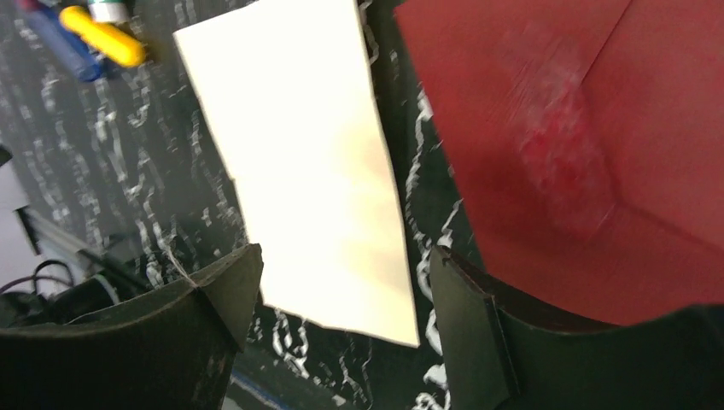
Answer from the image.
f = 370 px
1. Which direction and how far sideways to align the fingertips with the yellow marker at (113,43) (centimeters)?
17.2 centimeters left.
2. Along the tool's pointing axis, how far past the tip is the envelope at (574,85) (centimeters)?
4.0 centimeters.
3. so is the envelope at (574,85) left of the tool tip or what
No.
